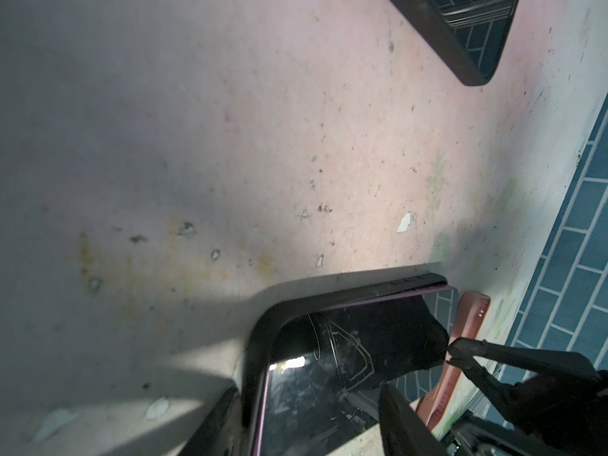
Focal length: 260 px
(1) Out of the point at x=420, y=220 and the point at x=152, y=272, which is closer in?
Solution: The point at x=152, y=272.
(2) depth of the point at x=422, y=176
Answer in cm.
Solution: 13.8 centimeters.
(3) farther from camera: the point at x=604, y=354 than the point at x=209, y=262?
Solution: Yep.
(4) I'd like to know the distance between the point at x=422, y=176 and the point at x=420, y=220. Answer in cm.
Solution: 2.5 centimeters.
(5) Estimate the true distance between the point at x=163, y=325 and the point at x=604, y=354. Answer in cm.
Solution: 76.4 centimeters.
